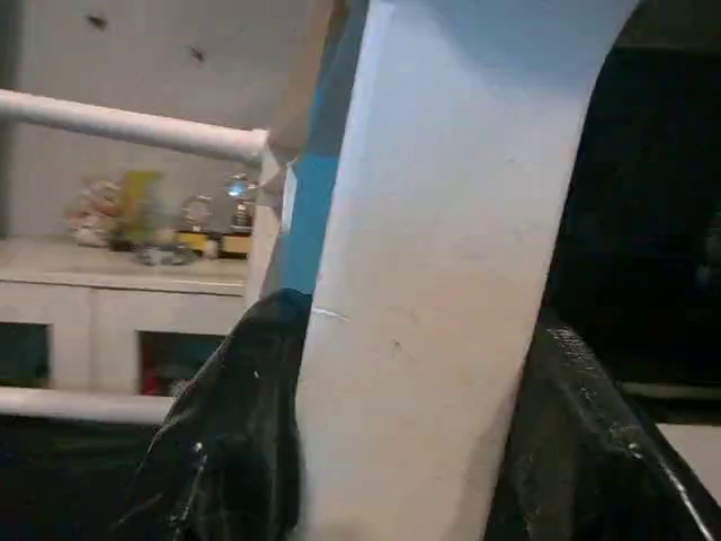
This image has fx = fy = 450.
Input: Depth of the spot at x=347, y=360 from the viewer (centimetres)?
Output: 7.8 centimetres
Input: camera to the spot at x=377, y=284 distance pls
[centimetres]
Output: 7.7 centimetres
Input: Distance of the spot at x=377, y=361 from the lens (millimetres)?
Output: 78 millimetres
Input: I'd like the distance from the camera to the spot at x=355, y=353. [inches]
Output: 3.1 inches
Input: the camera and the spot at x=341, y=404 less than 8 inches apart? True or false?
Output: True
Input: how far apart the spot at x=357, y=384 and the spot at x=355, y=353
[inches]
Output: 0.2 inches
